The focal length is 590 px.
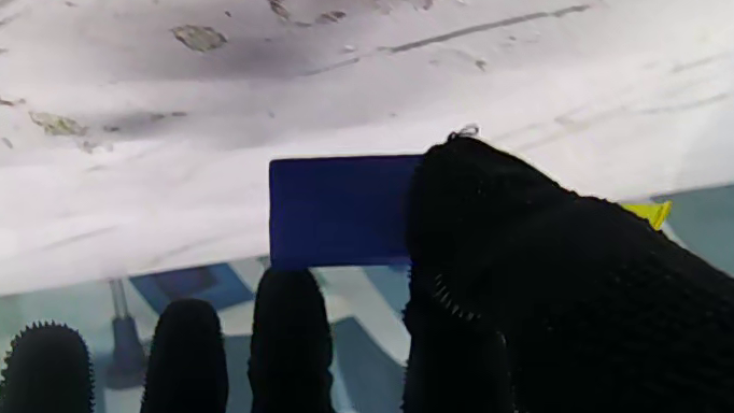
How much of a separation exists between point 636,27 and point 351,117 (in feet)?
0.23

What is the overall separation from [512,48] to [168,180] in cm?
10.4

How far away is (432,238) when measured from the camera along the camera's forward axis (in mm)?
84

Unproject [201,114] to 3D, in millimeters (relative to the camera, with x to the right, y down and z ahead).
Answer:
(-38, -20, 135)

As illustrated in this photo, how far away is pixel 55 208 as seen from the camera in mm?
180

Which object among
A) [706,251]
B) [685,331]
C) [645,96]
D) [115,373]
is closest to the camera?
[685,331]

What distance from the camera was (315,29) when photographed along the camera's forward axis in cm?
11.0

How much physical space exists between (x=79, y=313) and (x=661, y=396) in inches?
19.61

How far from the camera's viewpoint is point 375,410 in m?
0.51

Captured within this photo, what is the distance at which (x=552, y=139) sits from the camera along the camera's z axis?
226 millimetres

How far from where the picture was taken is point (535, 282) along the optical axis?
0.229ft

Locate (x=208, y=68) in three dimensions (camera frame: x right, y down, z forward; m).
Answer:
(-0.031, -0.026, 0.115)

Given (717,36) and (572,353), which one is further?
(717,36)

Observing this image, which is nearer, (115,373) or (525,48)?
(525,48)

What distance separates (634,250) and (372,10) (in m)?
0.06

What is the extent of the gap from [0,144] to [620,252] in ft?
0.41

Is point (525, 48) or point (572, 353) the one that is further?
point (525, 48)

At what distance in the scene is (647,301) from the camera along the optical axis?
62 mm

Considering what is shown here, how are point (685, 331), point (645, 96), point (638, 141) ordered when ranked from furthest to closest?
point (638, 141)
point (645, 96)
point (685, 331)

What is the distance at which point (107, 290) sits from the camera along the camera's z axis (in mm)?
490

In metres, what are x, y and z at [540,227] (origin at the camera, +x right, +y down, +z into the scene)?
(0.021, 0.003, 0.075)

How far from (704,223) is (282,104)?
67.9 centimetres

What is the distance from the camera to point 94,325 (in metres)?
0.47
